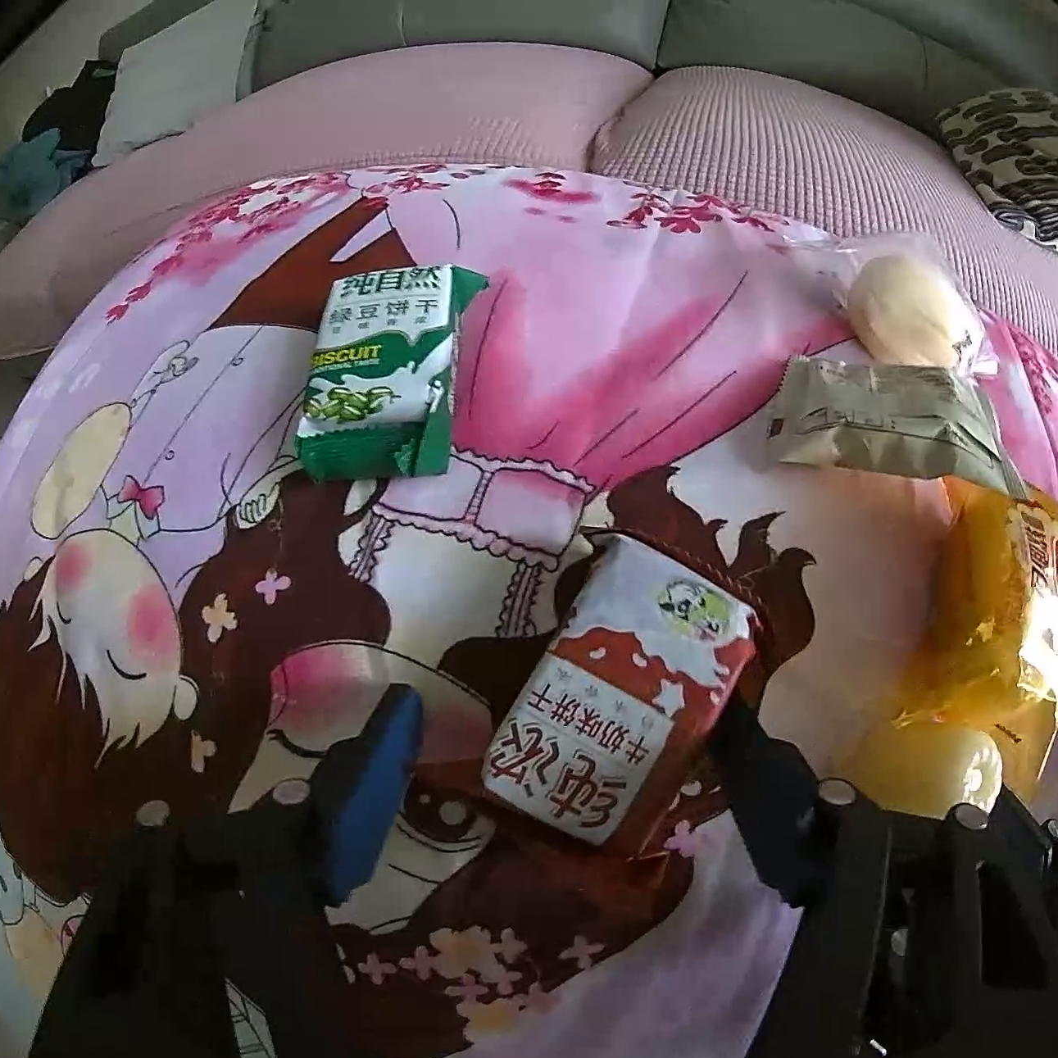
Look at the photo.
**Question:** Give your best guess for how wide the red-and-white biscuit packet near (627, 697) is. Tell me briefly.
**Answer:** The red-and-white biscuit packet near (627, 697) measures 0.039 meters across.

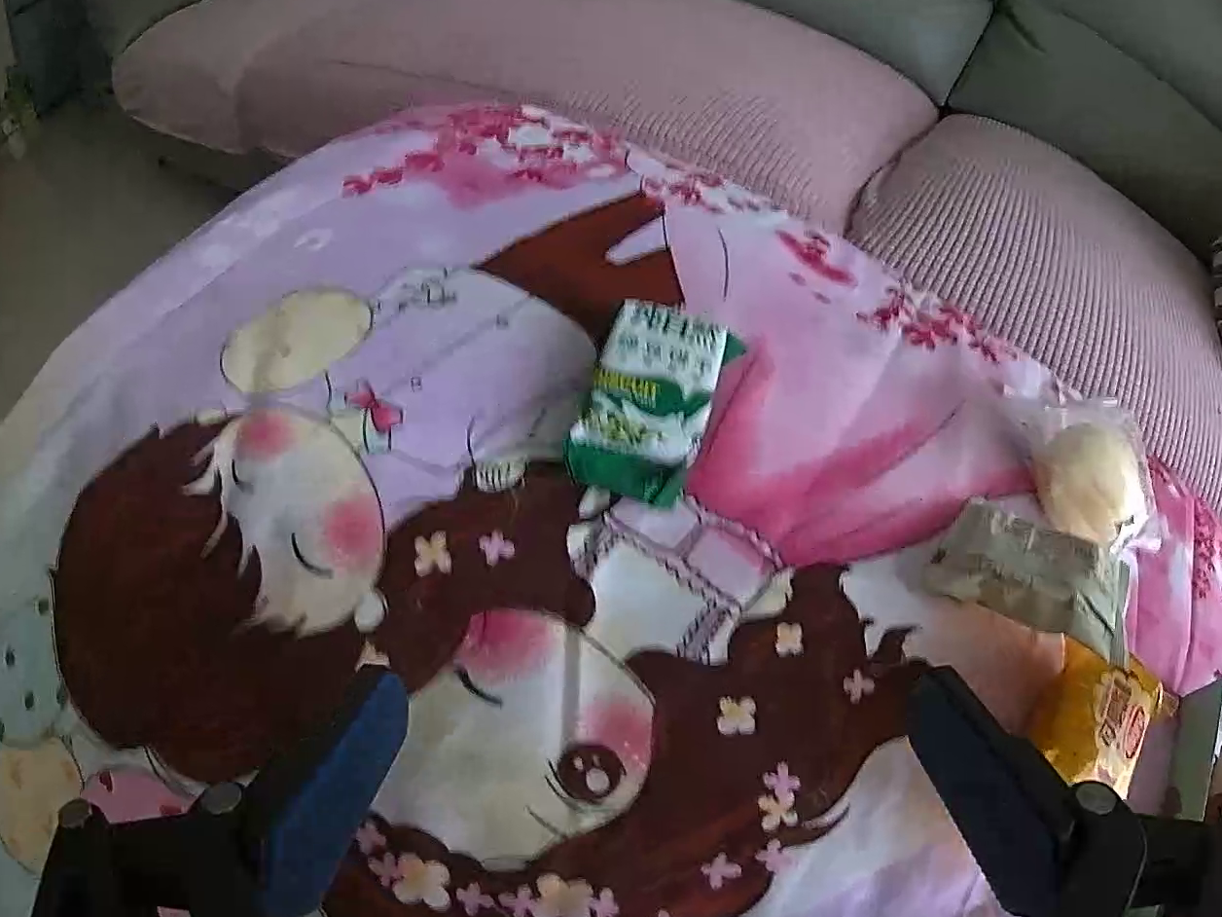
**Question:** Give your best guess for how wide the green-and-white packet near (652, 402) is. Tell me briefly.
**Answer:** The green-and-white packet near (652, 402) measures 0.040 meters across.

